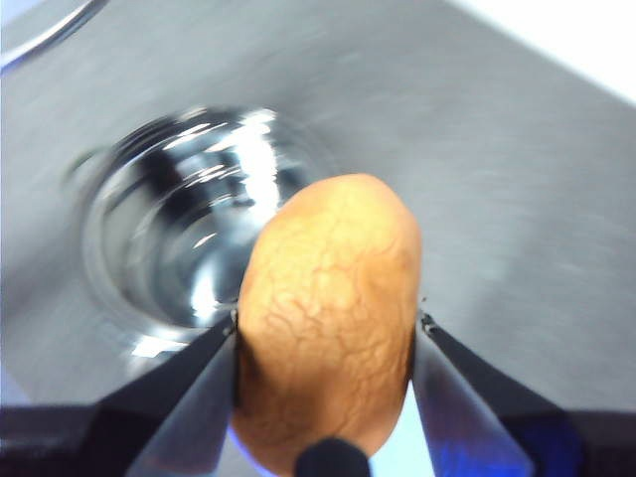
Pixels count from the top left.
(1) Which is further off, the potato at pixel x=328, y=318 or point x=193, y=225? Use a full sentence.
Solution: As for the potato at pixel x=328, y=318 and point x=193, y=225, the farther away is point x=193, y=225.
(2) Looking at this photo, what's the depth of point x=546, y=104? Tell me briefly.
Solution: Along the camera's viewing axis, point x=546, y=104 is 62.4 cm out.
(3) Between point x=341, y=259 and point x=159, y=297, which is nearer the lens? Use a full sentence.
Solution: In this photo, of point x=159, y=297 and point x=341, y=259, the one closer to the camera is point x=341, y=259.
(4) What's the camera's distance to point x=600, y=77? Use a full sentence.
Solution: From where the picture was taken, point x=600, y=77 is about 64.4 cm away.
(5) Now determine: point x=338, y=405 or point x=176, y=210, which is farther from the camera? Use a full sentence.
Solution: Between point x=338, y=405 and point x=176, y=210, the object deeper in the scene is point x=176, y=210.
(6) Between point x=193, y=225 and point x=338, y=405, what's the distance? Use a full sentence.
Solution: A string stretched from point x=193, y=225 to point x=338, y=405 would measure 43.4 cm.
